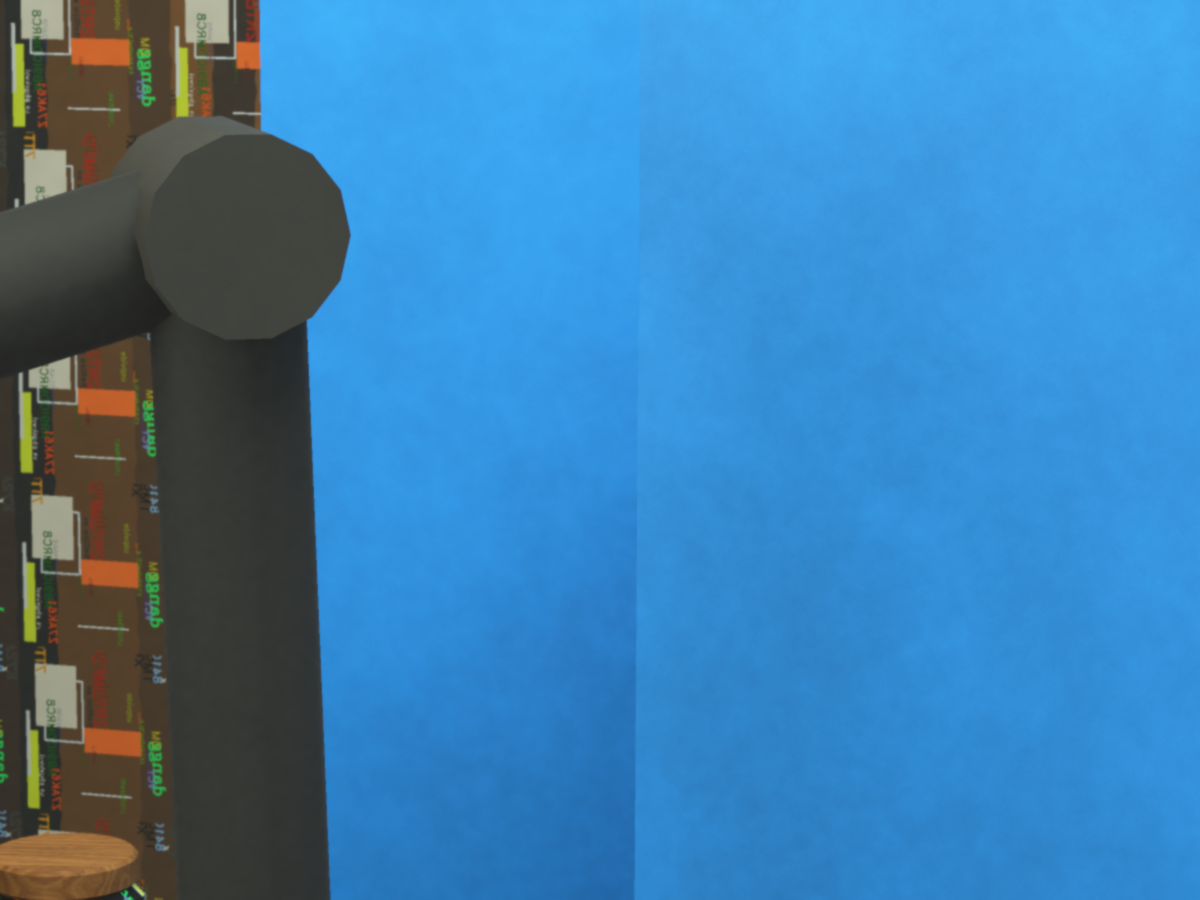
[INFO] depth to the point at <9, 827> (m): 4.24
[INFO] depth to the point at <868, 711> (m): 1.30
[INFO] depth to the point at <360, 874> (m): 1.78
